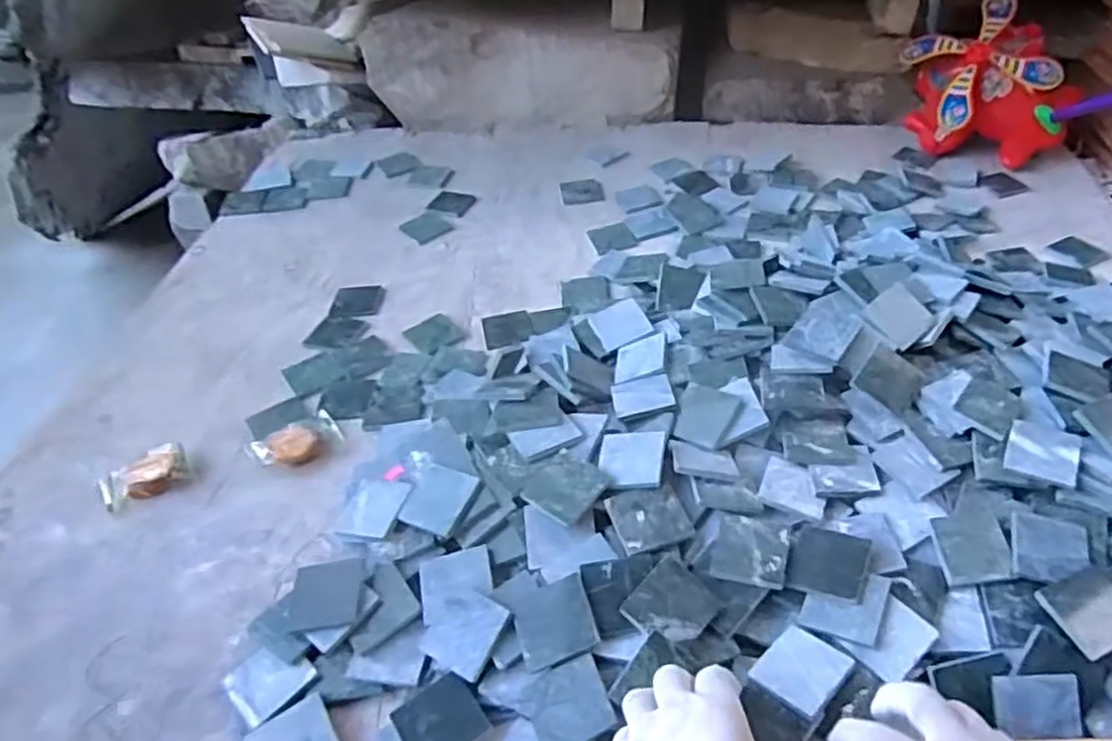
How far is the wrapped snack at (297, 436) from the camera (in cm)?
67.8
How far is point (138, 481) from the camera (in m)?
0.646
